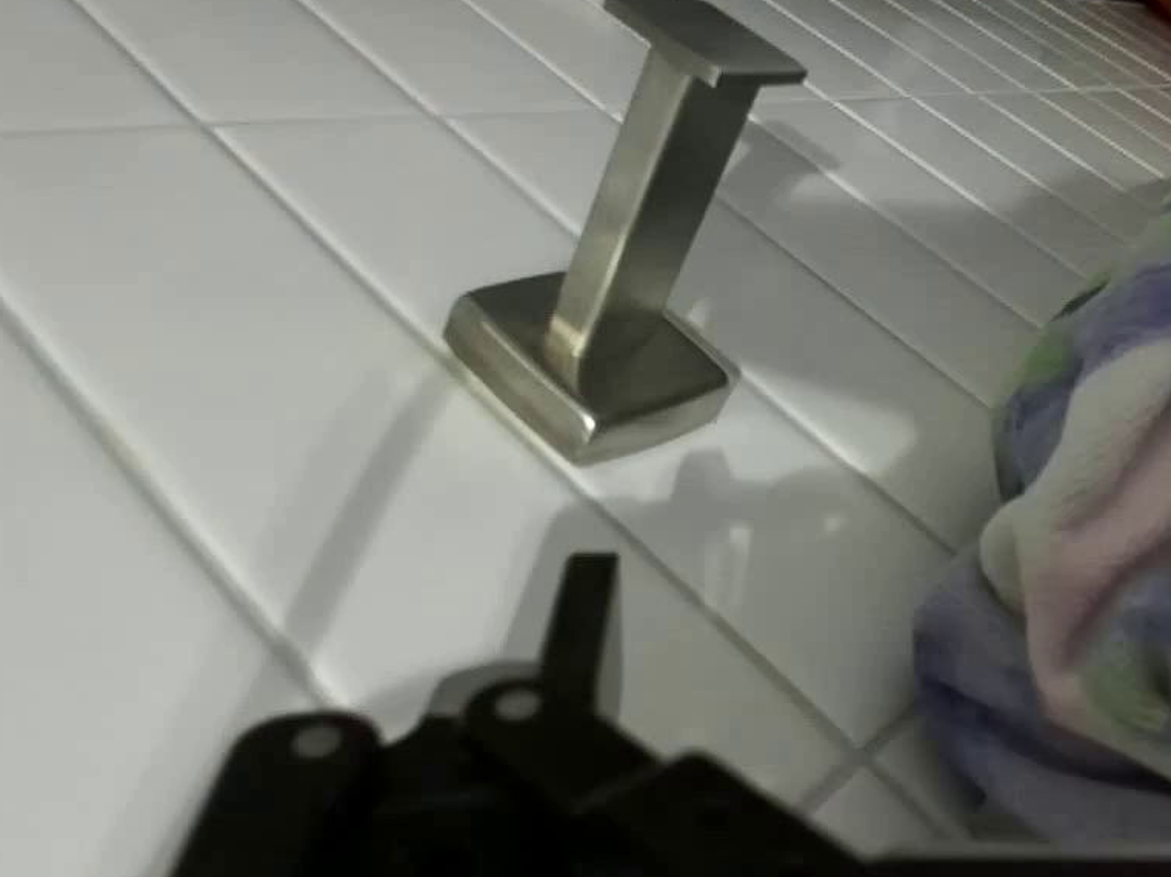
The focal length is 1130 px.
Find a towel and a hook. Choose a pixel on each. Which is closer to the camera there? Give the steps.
Towel: pixel (1164, 497), depth ≈ 18.1 cm
Hook: pixel (653, 222), depth ≈ 23.7 cm
Comparison: 18.1 < 23.7
Closer to the camera: towel
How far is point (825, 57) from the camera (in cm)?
56.9
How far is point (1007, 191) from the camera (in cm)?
52.0
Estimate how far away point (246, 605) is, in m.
0.189
